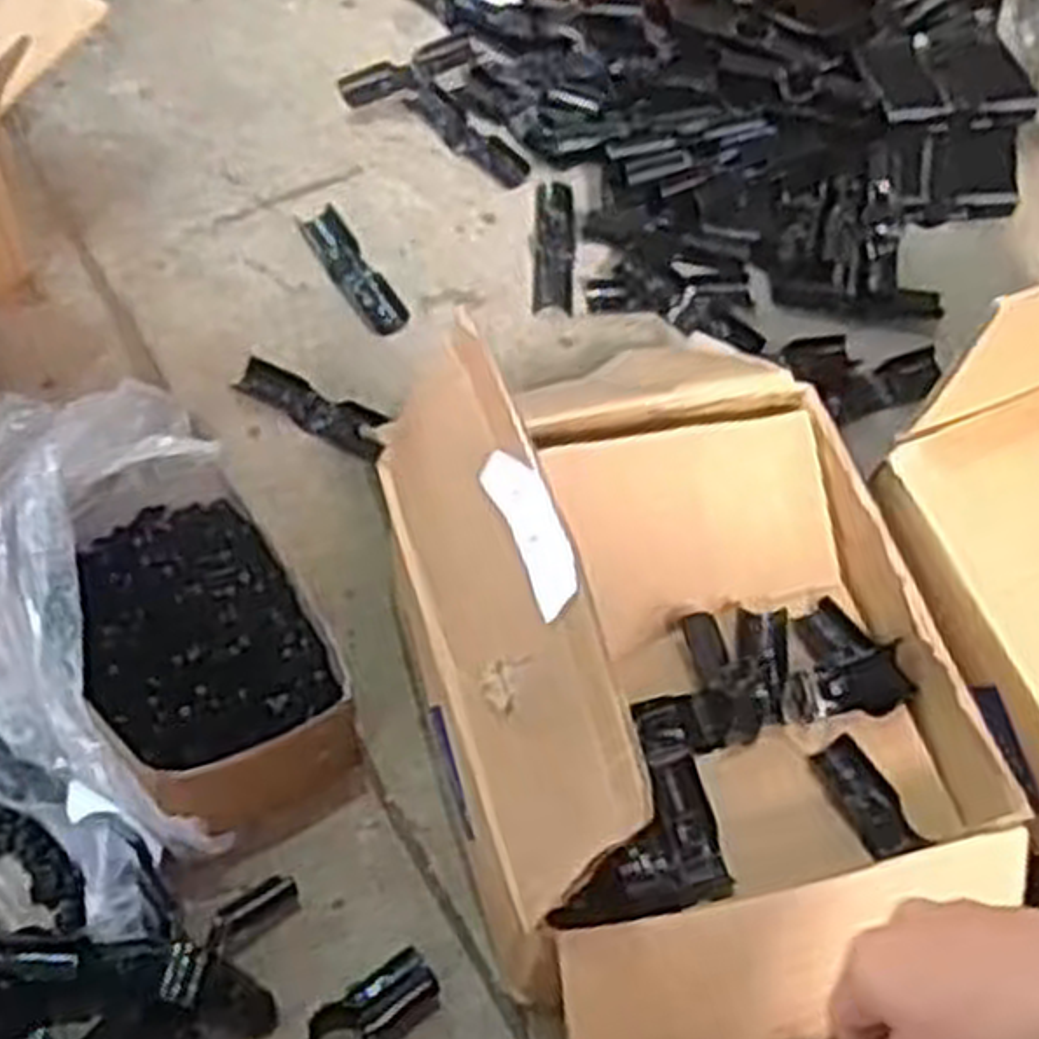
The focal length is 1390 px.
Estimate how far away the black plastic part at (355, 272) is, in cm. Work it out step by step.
Endpoints: (311, 215), (398, 335)
Actual size ≈ 11.5 cm
Size in the image = √((398 - 311)² + (335 - 215)²) = 148 px
Depth = focal length · actual size / size in the image = 1390 · 11.5 / 148 = 108.0 cm
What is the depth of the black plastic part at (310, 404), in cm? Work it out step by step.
Endpoints: (239, 377), (383, 445)
Actual size ≈ 11.7 cm
Size in the image = √((383 - 239)² + (445 - 377)²) = 159 px
Depth = focal length · actual size / size in the image = 1390 · 11.7 / 159 = 102.3 cm
